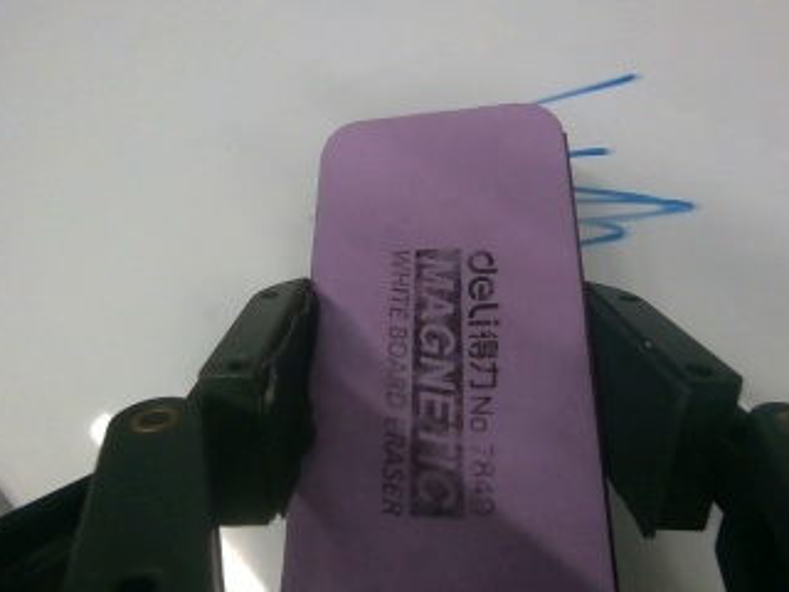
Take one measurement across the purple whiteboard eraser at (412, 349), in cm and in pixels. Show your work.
Real span: about 4.2 cm
Opposite edges: (316, 349), (585, 349)
Apparent span = 585 - 316 = 269 px
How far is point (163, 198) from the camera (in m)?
0.154
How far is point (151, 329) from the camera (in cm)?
13.9
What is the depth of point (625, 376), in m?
0.075
